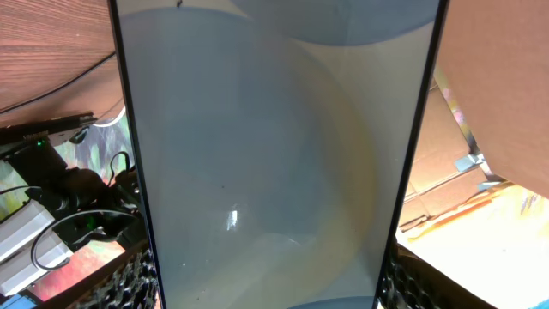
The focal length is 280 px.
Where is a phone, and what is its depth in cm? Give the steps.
Position in the image: (275, 87)
Edge pixels: (135, 154), (413, 154)
Size in pixels = 413 − 135 = 278 px
True size ≈ 7.4 cm
Distance = focal length × true size ÷ size in pixels = 280 × 7.4 ÷ 278 = 7.5 cm
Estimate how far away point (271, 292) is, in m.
0.091
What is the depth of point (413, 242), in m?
1.001
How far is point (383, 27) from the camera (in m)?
0.065
